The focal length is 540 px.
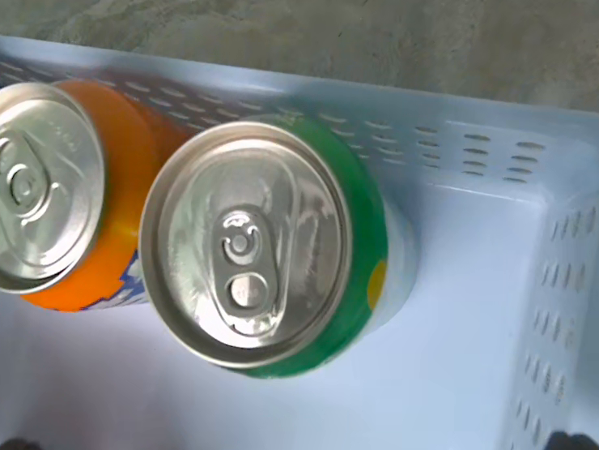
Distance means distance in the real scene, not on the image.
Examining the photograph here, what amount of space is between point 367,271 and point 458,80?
136 mm

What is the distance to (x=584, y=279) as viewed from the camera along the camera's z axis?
0.148 meters

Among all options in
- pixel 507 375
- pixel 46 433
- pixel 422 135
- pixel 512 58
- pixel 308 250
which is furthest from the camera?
pixel 46 433

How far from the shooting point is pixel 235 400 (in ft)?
0.784

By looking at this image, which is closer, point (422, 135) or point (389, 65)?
point (422, 135)

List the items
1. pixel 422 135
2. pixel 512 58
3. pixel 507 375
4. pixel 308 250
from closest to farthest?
pixel 308 250 → pixel 422 135 → pixel 507 375 → pixel 512 58

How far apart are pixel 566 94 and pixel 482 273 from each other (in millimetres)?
76

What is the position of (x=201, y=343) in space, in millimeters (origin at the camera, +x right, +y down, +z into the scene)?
(-24, 27, 130)

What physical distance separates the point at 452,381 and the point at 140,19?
0.737 ft

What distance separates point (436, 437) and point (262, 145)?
142 mm

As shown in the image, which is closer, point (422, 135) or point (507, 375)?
point (422, 135)

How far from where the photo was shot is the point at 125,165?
0.150m

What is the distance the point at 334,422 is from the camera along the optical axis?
22.7 centimetres

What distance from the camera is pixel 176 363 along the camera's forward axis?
0.249 m

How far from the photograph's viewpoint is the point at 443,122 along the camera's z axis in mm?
159

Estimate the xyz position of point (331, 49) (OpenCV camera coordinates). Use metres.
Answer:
(0.015, -0.075, 0.256)

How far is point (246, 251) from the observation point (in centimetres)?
13.1

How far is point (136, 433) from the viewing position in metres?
0.249

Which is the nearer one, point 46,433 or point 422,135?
point 422,135

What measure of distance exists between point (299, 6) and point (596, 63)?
130 millimetres

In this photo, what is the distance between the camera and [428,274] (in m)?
0.223

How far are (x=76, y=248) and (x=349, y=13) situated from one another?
6.68 inches

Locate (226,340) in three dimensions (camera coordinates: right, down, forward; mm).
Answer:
(-18, 26, 129)
